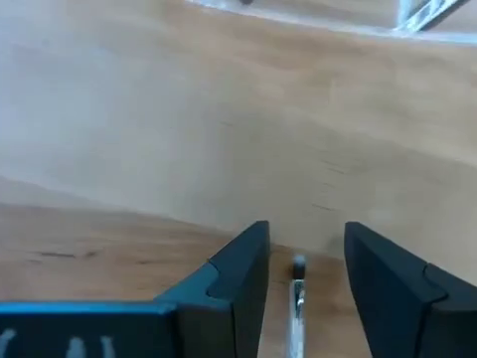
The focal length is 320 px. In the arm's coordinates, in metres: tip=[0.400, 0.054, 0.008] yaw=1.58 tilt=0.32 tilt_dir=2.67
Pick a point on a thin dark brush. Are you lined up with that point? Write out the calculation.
Thin dark brush: at (297, 291)
Spot straight below the gripper: (310, 236)
Offset right in the image ≈ -0.004 m
Offset up in the image ≈ -0.020 m
Image right, in the arm's axes = (cos(yaw), sin(yaw)) = (cos(1.58), sin(1.58)) = (-0.009, 1.000)
Image up, in the arm's axes = (-sin(yaw), cos(yaw)) = (-1.000, -0.009)
Move = offset right × image right + offset up × image up = -0.004 × (-0.009, 1.000) + (-0.020) × (-1.000, -0.009) = (0.020, -0.004) m
Target = tip + move = (0.400, 0.054) + (0.020, -0.004) = (0.420, 0.050) m
Distance to move = √(0.020² + (-0.004)²) = 0.02040 m
Lined up (within 0.02 m)? 0.02040 ≥ 0.02, so no
